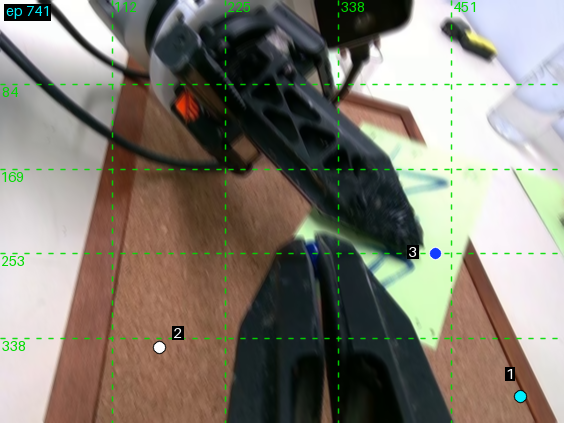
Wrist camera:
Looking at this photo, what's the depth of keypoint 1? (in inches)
8.9 inches
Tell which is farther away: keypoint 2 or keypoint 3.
keypoint 2
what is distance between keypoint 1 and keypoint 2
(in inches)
9.2 inches
